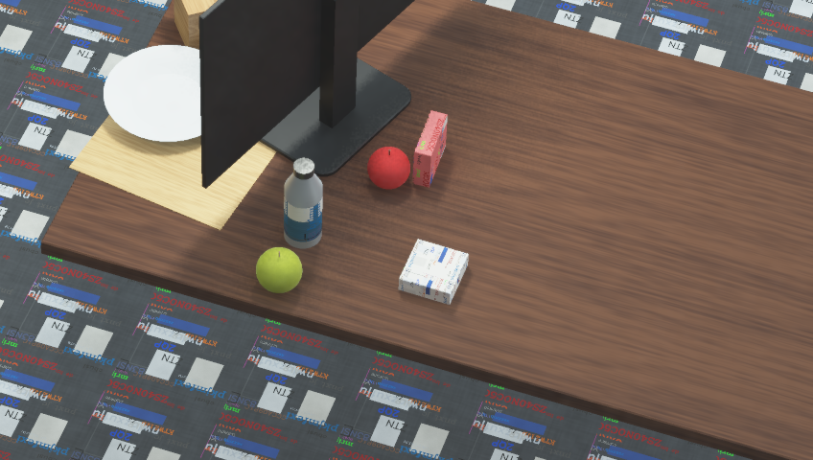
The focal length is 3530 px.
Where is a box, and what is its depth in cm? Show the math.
Position in the image: (433, 271)
Edge pixels: (406, 263), (460, 279)
Size in the image = sqrt((460 - 406)^2 + (279 - 263)^2) = 56 px
Physical size: about 8.1 cm
Depth = focal length * physical size / size in the image = 3530 * 8.1 / 56 = 510.6 cm
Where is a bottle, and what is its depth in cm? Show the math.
Position in the image: (303, 206)
Edge pixels: (284, 203), (321, 203)
Size in the image = 321 - 284 = 37 px
Physical size: about 5.3 cm
Depth = focal length * physical size / size in the image = 3530 * 5.3 / 37 = 505.6 cm
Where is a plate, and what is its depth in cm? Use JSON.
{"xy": [156, 93], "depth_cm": 525.7}
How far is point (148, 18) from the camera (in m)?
6.478
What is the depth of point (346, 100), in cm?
520.6
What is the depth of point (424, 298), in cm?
502.7
